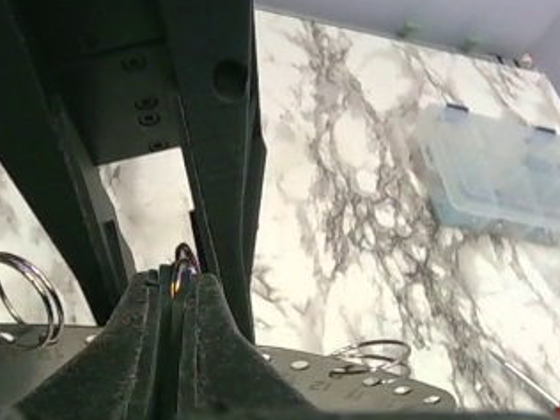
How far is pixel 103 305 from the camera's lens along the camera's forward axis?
0.538 ft

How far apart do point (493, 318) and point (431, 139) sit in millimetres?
187

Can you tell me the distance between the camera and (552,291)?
70.0 cm

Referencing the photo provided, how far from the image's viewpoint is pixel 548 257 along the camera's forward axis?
72.9 cm

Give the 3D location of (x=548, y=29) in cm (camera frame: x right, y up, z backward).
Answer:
(36.9, 25.1, -99.5)

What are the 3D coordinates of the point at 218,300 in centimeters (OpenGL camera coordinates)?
(-1.1, -1.6, -12.1)

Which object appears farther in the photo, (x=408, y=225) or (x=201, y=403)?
(x=408, y=225)

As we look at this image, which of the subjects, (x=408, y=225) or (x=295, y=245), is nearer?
(x=295, y=245)

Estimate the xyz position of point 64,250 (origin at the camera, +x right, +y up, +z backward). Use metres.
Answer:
(-0.051, -0.010, -0.160)

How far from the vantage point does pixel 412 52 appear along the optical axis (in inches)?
34.57

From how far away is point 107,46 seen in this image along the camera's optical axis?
6.37 inches

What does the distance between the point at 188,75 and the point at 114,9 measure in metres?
0.024

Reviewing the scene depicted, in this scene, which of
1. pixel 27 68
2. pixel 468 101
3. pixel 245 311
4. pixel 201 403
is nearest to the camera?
pixel 201 403

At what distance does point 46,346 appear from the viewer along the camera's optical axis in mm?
156

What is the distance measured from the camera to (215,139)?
156 millimetres

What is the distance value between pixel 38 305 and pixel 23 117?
36.8 cm

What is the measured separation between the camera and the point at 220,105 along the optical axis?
0.504 ft

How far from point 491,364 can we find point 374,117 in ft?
0.941

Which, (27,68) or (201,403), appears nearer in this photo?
(201,403)

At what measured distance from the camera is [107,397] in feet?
0.261

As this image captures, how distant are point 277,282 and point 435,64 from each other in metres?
0.437

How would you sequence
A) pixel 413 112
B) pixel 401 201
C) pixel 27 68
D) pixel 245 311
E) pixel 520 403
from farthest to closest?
1. pixel 413 112
2. pixel 401 201
3. pixel 520 403
4. pixel 245 311
5. pixel 27 68

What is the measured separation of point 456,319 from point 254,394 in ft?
1.871
